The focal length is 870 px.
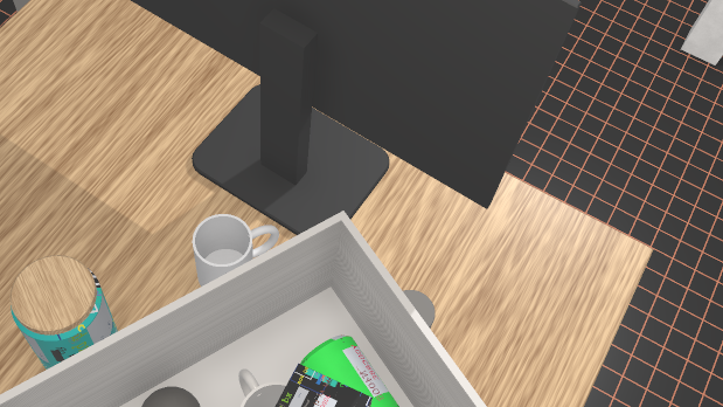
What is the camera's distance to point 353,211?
1.097 meters

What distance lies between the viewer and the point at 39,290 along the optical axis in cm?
85.5

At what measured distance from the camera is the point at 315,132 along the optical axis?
115.1 cm

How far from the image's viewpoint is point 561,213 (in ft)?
3.732

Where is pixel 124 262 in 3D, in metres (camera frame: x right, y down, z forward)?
(-0.286, 0.071, 1.043)

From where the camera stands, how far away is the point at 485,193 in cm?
93.3

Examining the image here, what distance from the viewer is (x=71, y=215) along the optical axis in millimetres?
1067

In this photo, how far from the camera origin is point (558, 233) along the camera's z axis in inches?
44.18

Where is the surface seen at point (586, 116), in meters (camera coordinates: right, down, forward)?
(0.552, -0.213, 2.136)

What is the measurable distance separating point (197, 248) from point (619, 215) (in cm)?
127.0

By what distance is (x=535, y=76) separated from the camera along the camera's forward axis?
2.493ft

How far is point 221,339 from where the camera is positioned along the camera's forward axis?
972 mm

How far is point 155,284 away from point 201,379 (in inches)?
5.25

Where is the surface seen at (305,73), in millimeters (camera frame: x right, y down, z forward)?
(-59, -138, 917)
